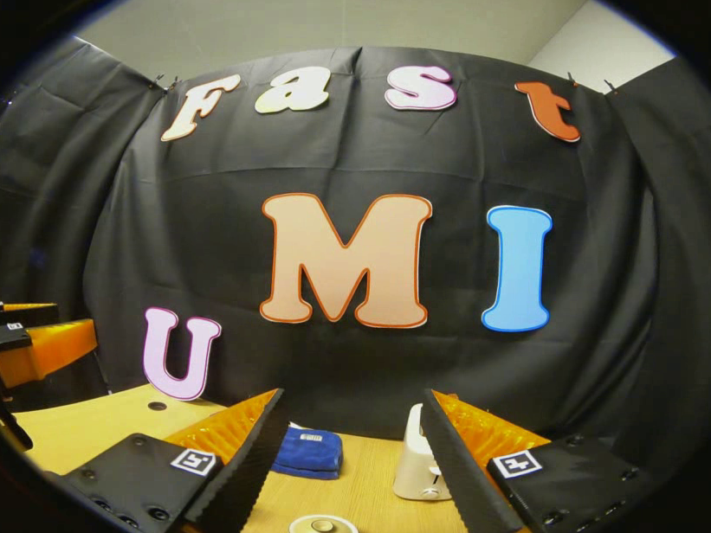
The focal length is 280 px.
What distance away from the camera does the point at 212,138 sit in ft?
2.27

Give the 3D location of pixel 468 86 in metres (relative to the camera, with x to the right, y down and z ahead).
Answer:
(0.343, -0.640, 0.642)

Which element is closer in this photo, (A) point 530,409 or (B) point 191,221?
(A) point 530,409

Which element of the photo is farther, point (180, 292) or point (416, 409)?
point (180, 292)

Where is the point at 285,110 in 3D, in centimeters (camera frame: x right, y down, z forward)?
(-21.4, -53.4, 69.7)

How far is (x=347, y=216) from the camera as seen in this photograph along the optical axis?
1.992 feet

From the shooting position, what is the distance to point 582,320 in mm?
462

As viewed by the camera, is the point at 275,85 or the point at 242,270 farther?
the point at 275,85

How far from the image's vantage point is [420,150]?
0.61m

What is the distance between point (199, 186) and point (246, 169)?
153 mm

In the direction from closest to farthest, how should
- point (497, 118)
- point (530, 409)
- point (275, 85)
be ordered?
point (530, 409)
point (497, 118)
point (275, 85)

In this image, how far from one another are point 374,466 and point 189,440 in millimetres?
552

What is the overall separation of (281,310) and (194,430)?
546 mm

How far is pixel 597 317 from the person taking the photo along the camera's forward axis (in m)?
0.45

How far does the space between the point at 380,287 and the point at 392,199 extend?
0.22m

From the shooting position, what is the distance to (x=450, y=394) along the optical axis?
20.92 inches

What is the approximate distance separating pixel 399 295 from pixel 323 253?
19.4cm

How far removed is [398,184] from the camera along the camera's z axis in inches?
23.74

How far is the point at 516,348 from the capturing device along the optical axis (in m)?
0.51

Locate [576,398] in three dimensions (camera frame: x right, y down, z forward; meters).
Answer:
(0.526, 0.354, 0.432)

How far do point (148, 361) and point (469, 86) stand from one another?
4.502ft

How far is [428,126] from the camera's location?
2.064ft

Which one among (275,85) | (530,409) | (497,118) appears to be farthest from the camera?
(275,85)
